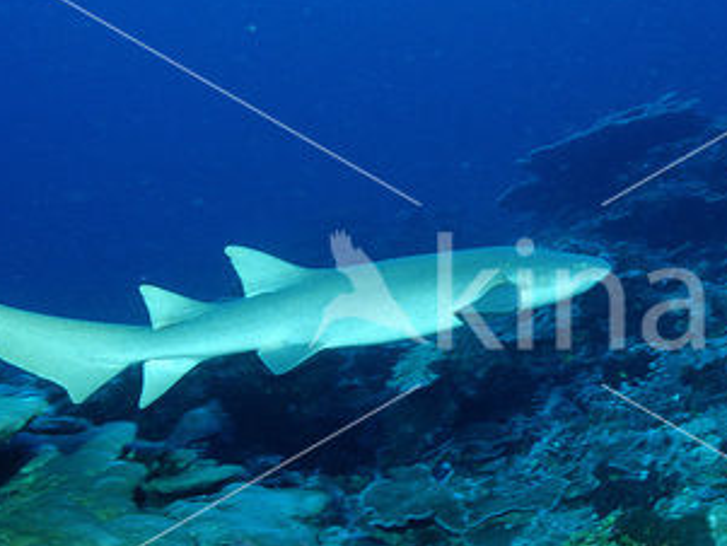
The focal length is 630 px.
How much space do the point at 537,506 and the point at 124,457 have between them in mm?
3956

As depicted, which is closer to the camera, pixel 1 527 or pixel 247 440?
pixel 1 527

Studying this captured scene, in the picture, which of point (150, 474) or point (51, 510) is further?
point (150, 474)

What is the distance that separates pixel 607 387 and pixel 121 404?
644 centimetres

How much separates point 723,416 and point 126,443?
252 inches

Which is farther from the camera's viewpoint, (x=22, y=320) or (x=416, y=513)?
(x=416, y=513)

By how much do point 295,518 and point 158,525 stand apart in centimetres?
115

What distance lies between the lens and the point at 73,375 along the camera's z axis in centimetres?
524

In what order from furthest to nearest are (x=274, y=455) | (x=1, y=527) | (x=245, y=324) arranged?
(x=274, y=455), (x=245, y=324), (x=1, y=527)

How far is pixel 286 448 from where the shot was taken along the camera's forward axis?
333 inches

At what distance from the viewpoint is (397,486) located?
22.2 ft

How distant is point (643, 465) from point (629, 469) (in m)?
0.18

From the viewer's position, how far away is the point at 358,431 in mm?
8505

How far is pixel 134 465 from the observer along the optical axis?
5.95m

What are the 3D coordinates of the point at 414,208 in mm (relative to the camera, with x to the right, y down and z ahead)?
(2776, -3107, 31027)

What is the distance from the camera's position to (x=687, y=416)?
700cm

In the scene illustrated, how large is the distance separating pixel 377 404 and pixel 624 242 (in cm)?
771

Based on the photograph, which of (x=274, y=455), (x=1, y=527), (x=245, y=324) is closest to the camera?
(x=1, y=527)

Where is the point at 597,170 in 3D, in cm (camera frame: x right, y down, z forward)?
(664, -291, 1675)

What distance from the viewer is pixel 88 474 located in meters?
5.64

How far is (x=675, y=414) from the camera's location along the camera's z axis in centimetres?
714

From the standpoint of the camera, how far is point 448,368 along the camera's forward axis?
890 cm

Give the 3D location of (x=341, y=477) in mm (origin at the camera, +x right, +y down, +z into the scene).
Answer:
(-176, 2472, 7789)
